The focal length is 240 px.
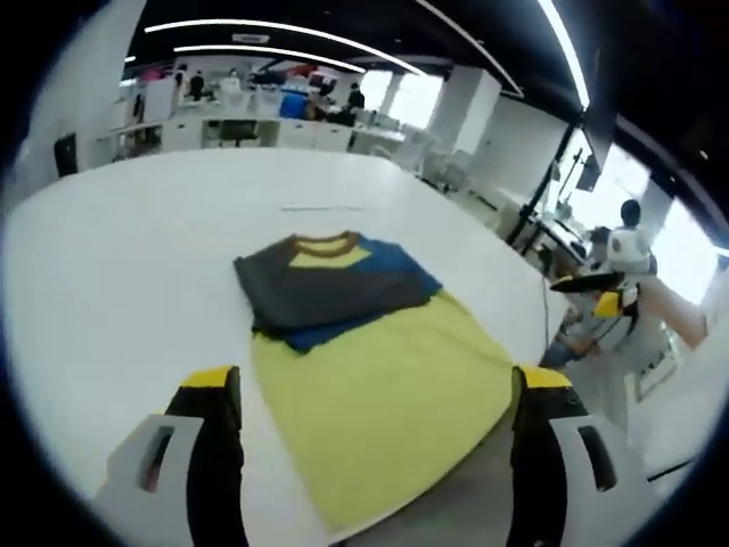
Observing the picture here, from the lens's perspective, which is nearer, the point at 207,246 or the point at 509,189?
the point at 207,246

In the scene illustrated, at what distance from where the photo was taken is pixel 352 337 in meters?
0.310

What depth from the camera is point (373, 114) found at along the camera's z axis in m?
3.286

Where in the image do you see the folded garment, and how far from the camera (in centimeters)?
(330, 285), 37.1 centimeters

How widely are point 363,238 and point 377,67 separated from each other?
8728 mm

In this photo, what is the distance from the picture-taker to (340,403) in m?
0.232

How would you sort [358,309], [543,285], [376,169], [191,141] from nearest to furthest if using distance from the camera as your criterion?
[358,309]
[543,285]
[376,169]
[191,141]

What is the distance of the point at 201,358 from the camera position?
21.0 cm

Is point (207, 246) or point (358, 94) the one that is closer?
point (207, 246)

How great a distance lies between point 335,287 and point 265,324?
0.133 metres

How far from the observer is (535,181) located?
3.777m

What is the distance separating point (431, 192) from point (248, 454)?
3.509 ft

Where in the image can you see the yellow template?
[382, 393]

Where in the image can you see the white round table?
(114,262)

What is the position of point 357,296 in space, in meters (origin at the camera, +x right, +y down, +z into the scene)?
(-0.027, 0.044, 0.366)

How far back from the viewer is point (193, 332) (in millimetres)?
230

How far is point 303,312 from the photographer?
30.6 centimetres

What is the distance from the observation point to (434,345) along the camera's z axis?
0.339 m

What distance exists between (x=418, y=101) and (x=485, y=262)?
6.910 m

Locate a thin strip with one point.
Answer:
(325, 207)

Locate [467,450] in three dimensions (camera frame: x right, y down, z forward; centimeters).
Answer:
(11.2, 22.1, 21.3)
